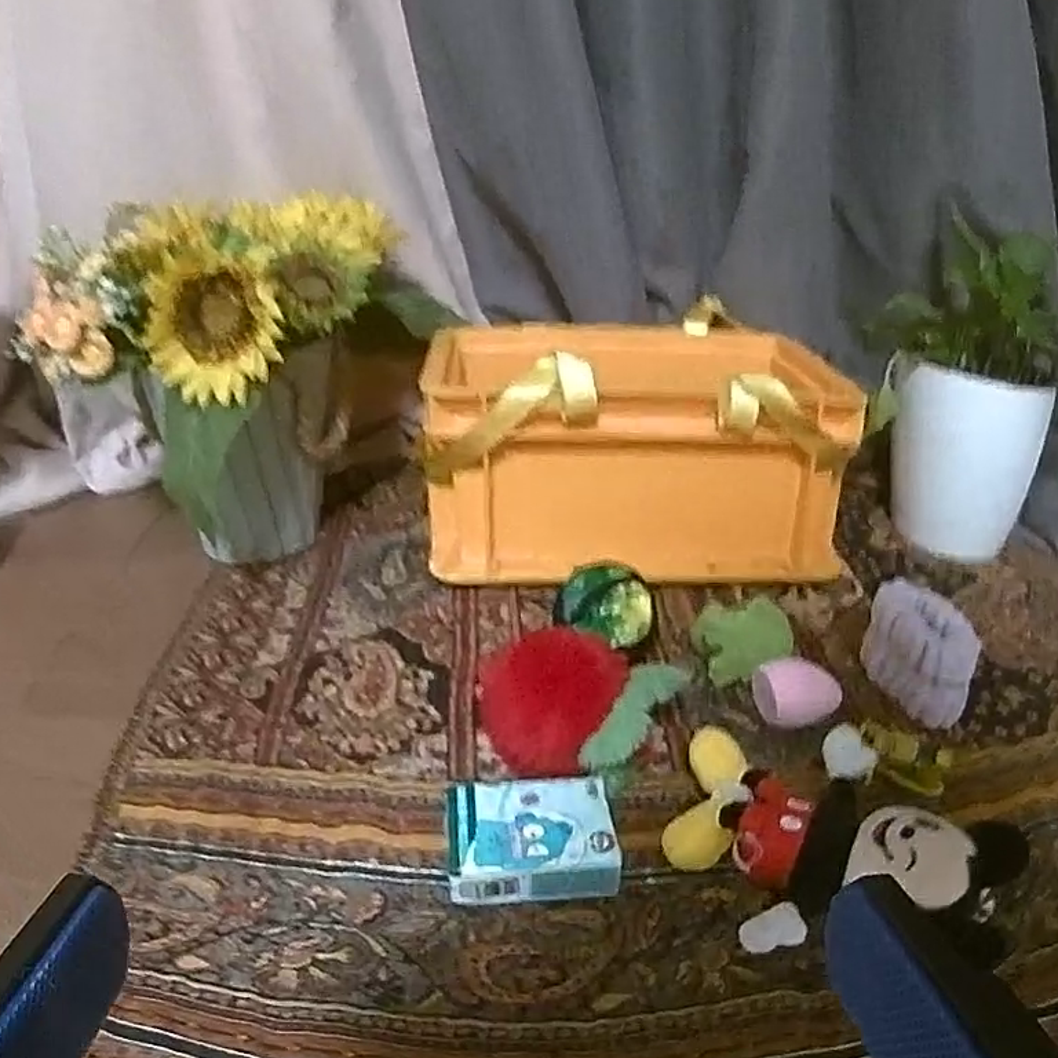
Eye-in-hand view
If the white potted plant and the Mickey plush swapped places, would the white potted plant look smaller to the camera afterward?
no
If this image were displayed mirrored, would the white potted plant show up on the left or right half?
left
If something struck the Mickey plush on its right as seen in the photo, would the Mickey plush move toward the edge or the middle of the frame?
the middle
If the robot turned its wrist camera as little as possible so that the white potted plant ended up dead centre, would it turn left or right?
right
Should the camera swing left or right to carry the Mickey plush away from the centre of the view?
left
